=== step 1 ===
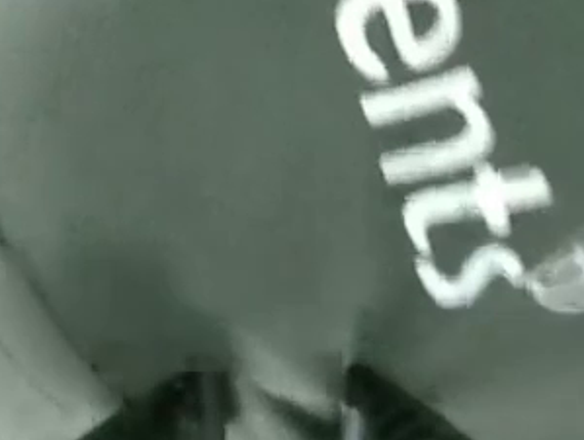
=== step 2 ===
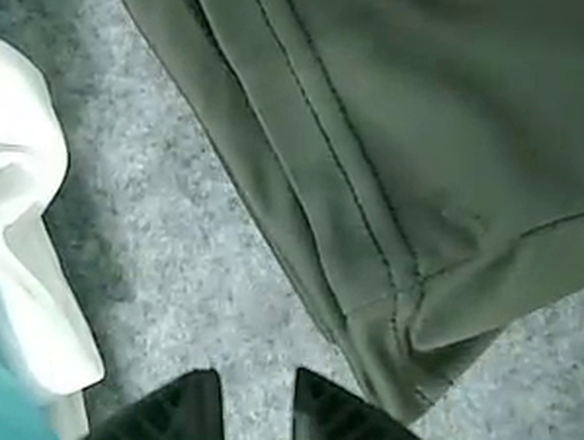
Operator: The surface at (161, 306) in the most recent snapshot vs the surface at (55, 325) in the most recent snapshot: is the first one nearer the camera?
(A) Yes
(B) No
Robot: (B)
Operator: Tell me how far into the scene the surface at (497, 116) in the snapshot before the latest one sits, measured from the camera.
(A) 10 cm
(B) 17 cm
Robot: (A)
